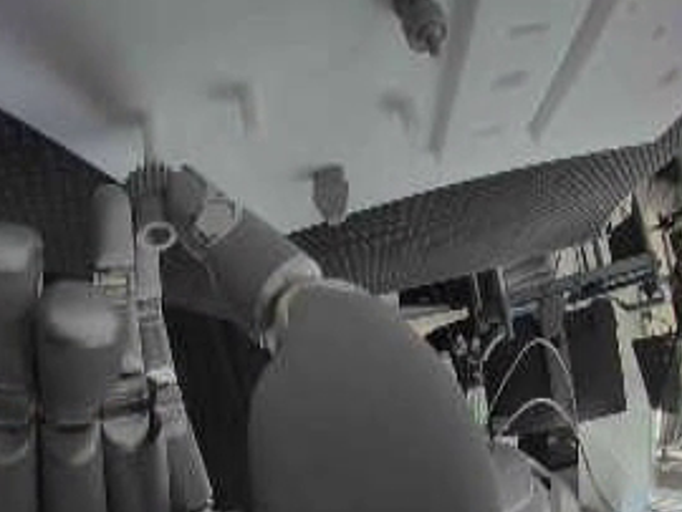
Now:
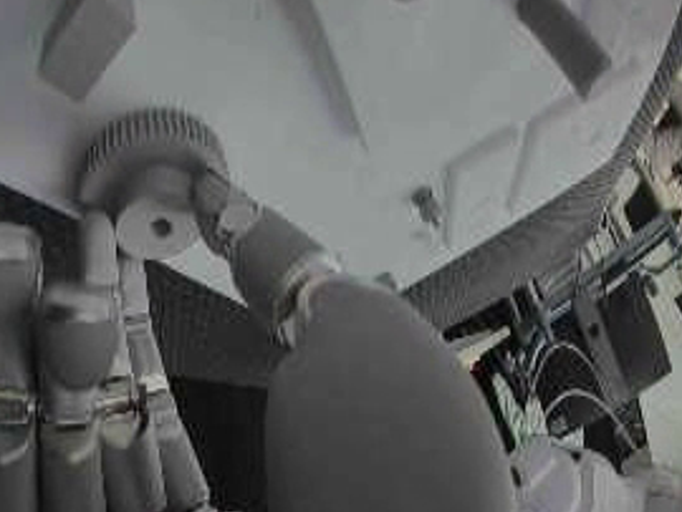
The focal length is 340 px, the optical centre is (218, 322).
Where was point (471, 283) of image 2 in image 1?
[448, 238]
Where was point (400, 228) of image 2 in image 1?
[364, 72]
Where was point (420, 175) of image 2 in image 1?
out of view
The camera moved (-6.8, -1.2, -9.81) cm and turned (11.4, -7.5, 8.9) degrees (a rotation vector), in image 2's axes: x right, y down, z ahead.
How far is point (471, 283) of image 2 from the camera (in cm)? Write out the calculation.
Match in image 1: (448, 238)
Lens distortion: too large to triangulate
Estimated depth ≈ 40.8 cm
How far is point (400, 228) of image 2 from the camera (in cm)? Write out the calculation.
Match in image 1: (364, 72)
Lens distortion: too large to triangulate
Estimated depth ≈ 22.0 cm
